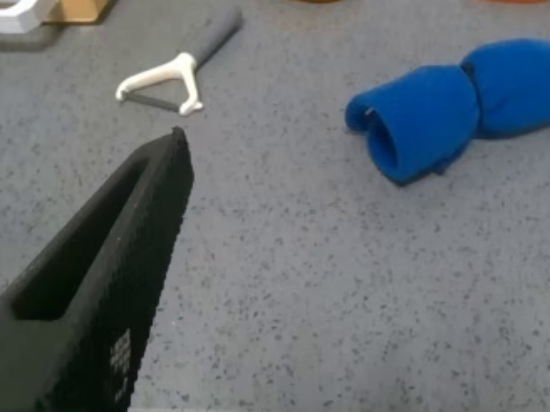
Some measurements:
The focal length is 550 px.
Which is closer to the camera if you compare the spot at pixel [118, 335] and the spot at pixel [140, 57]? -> spot at pixel [118, 335]
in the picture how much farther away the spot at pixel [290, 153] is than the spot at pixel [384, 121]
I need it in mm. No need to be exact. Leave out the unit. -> 65
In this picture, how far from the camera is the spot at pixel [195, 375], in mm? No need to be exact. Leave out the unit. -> 274
